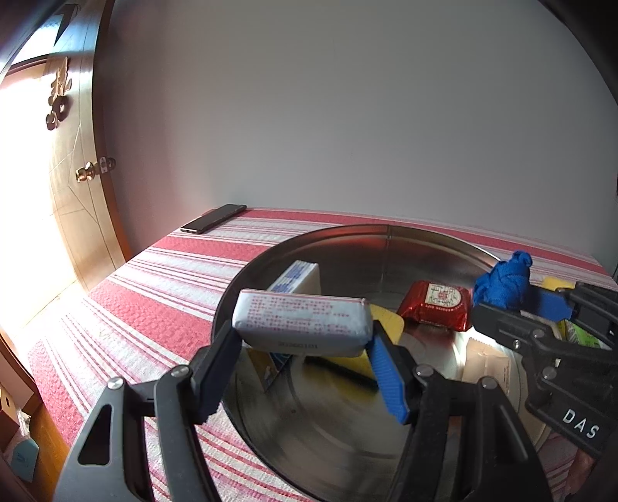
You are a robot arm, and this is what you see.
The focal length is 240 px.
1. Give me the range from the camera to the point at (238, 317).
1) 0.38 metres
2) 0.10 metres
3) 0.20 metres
2)
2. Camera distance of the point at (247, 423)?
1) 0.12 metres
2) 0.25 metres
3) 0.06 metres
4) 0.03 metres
1)
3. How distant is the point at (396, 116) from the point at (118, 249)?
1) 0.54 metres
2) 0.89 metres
2)
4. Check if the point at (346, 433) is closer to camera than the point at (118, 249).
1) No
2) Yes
2)
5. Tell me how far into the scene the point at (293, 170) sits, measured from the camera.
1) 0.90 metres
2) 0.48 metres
2)
